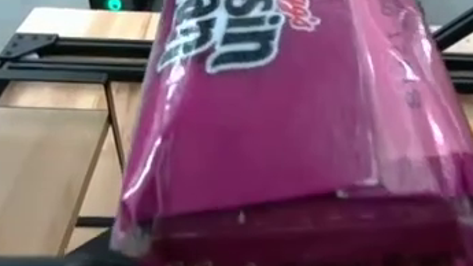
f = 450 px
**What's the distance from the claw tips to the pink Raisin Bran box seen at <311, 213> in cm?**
5.5 cm.

